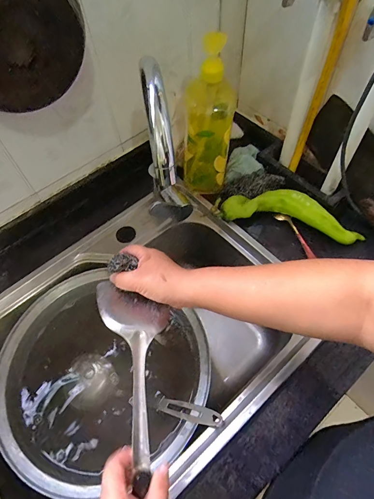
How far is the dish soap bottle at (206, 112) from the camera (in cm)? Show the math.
Edges: (211, 31), (208, 194)
Actual size ≈ 29.3 cm
Apparent size = sqrt((211 - 208)^2 + (194 - 31)^2) = 163 px
Focal length ≈ 320 px
Depth = focal length * actual size / apparent size = 320 * 29.3 / 163 = 57.5 cm
